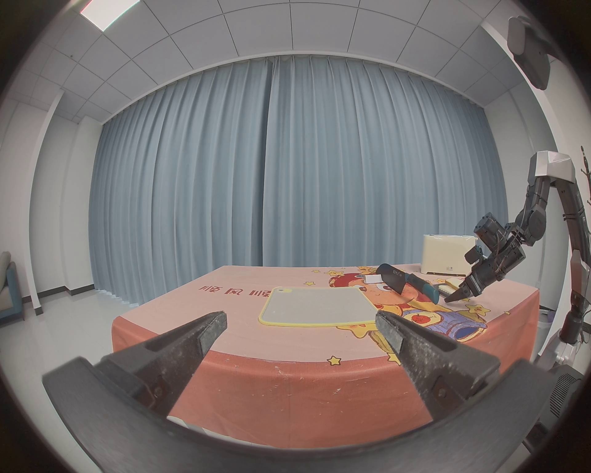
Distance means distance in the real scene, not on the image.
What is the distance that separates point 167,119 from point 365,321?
7.831 ft

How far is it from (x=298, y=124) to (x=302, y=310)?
1.44 m

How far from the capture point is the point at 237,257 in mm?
1264

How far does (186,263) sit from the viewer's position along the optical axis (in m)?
1.30

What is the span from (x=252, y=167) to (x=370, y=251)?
3.834ft

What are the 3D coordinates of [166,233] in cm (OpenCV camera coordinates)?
(-125.2, -2.8, 129.0)

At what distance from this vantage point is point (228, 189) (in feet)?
4.06

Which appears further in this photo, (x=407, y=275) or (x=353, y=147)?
(x=353, y=147)

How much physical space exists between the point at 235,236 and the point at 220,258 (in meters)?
0.24

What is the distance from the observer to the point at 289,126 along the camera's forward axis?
47.64 inches

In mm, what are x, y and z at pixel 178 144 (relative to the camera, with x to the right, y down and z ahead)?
(-1186, -920, 1256)

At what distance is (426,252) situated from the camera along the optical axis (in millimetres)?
543

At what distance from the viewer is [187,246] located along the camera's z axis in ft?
4.26

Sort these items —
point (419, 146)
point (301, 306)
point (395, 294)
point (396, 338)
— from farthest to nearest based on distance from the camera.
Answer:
point (419, 146) → point (395, 294) → point (301, 306) → point (396, 338)

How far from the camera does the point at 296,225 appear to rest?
125.3cm

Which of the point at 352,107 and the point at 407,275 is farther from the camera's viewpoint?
the point at 352,107

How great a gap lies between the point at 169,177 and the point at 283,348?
177.5cm

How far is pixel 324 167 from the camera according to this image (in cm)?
123.0

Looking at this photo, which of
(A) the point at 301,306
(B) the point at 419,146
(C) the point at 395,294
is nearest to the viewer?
(A) the point at 301,306

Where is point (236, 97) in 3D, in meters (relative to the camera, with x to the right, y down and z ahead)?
(-0.593, -1.376, 1.225)

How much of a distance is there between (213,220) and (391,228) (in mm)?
1506

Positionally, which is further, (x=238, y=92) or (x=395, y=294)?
(x=238, y=92)

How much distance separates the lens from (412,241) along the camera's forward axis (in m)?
1.23
